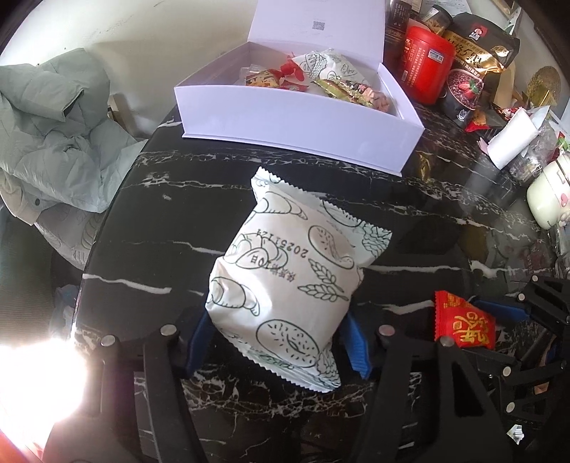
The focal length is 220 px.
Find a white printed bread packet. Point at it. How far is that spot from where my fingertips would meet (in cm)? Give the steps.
Where the fingertips would meet: at (278, 285), depth ~ 13.1 cm
White printed bread packet: at (284, 283), depth ~ 8.5 cm
Forward = object depth - fingertip depth = 8.5 - 13.1 = -4.6 cm
Right of the fingertips ~ 0.2 cm
Down from the fingertips ~ -1.3 cm
Straight-line distance = sqrt(forward**2 + right**2 + down**2) = sqrt((-4.6)**2 + 0.2**2 + (-1.3)**2) = 4.8 cm
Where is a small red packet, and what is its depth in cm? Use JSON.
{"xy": [456, 322], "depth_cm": 10.1}
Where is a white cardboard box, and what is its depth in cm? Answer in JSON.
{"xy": [216, 110], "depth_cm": 16.9}
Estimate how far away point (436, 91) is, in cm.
27.8
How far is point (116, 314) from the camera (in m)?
0.11
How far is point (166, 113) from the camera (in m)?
0.60
